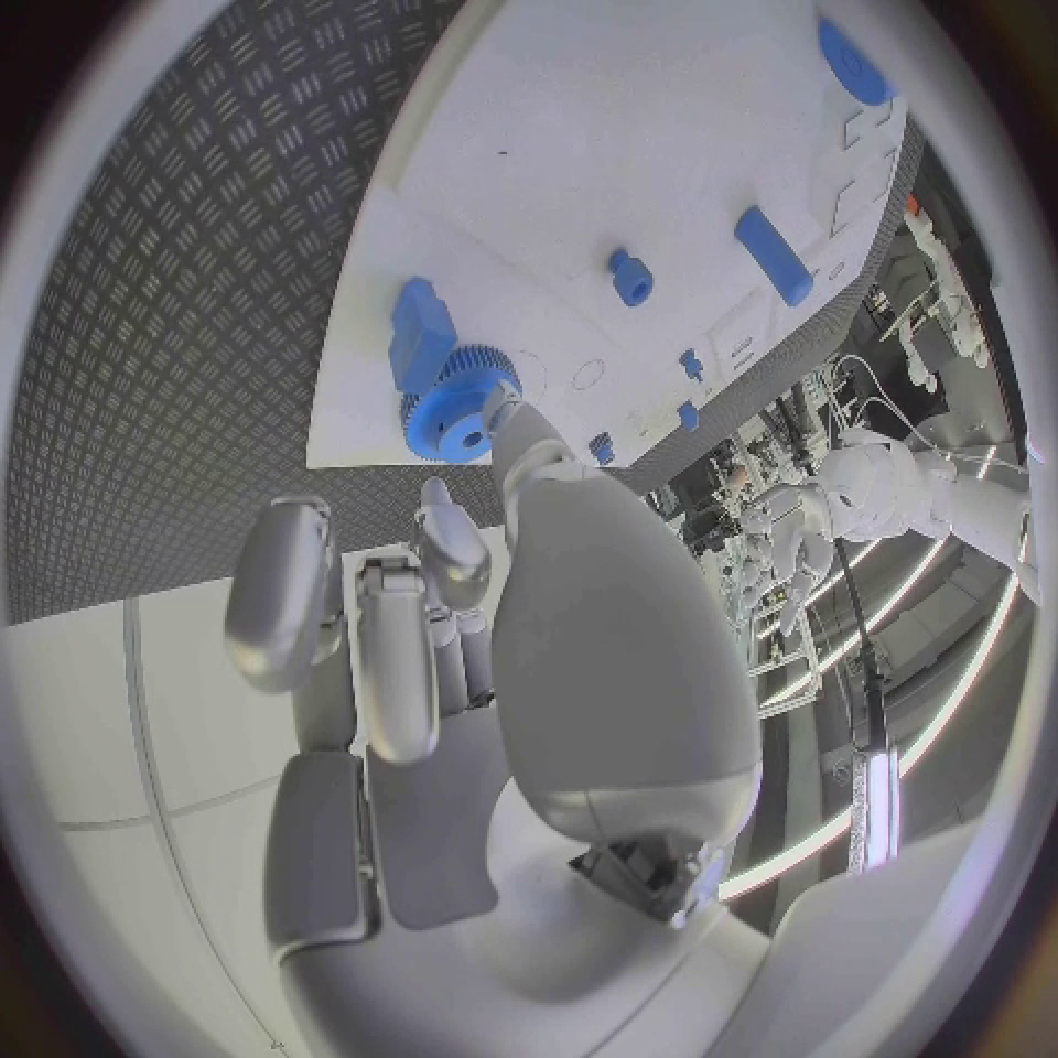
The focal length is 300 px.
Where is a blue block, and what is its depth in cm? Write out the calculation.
Location: (424, 336)
Edge pixels: (418, 393), (429, 283)
Size in pixels = √((429 - 418)² + (393 - 283)²) = 111 px
Actual size ≈ 2.9 cm
Distance = focal length · actual size / size in pixels = 300 · 2.9 / 111 = 7.8 cm
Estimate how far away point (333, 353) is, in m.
0.088
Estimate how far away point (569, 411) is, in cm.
20.3
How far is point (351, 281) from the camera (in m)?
0.071
